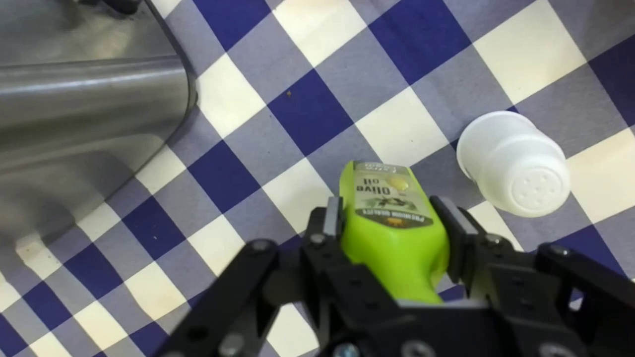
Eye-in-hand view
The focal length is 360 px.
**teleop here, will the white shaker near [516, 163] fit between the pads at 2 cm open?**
nope

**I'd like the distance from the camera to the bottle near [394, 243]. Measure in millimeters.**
134 mm

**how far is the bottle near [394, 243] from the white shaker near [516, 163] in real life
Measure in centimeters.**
6.9 cm

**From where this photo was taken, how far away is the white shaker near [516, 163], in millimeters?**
158 mm

